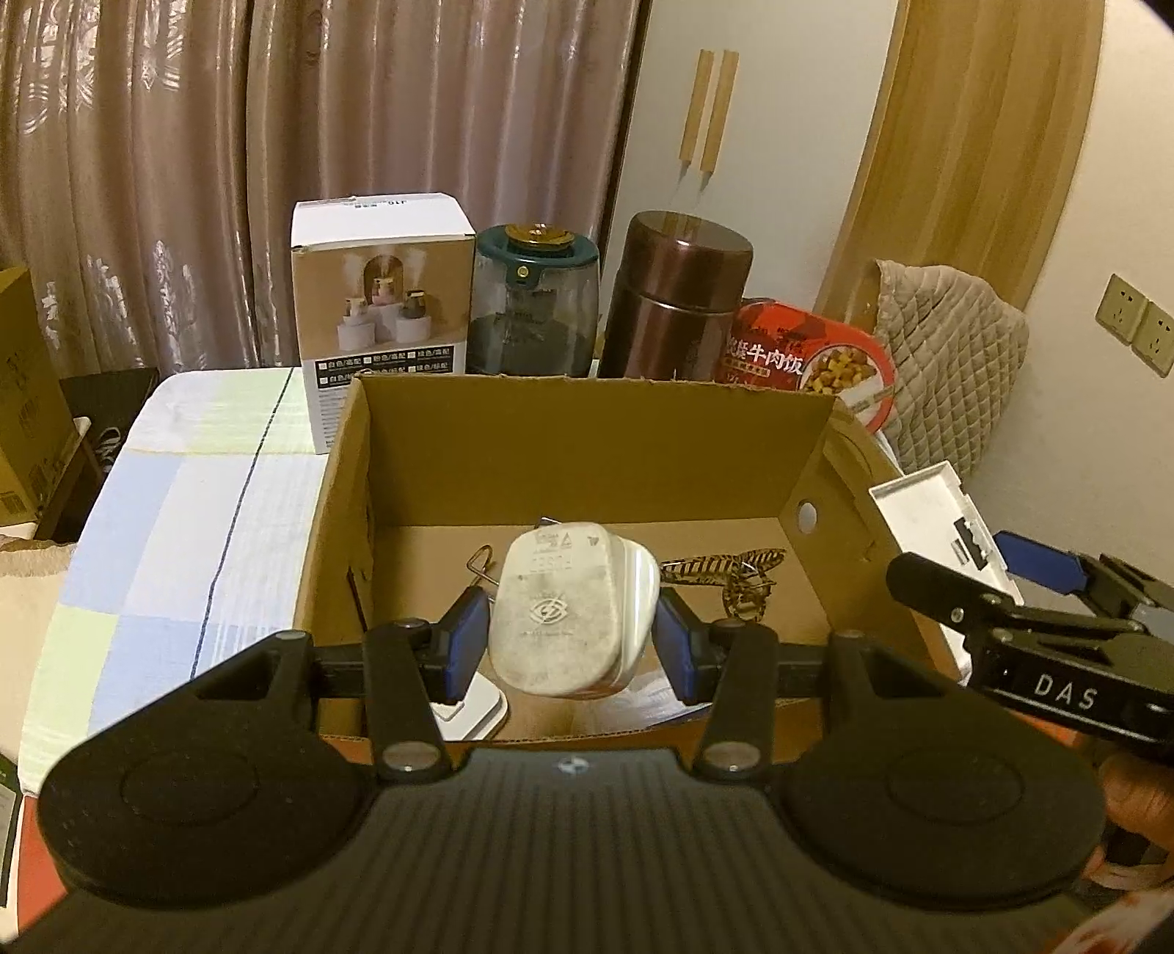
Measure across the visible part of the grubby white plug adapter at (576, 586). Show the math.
True size ≈ 4.8 cm
Edges: (565, 697), (583, 522)
Apparent size = √((583 - 565)² + (697 - 522)²) = 176 px
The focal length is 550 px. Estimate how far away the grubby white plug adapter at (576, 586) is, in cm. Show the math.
Depth = focal length · true size / apparent size = 550 · 4.8 / 176 = 15.0 cm
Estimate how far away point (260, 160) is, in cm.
90.5
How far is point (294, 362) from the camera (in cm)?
128.0
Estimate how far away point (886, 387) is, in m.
0.503
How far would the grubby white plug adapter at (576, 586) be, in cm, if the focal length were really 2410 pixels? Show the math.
Depth = focal length · true size / apparent size = 2410 · 4.8 / 176 = 65.7 cm
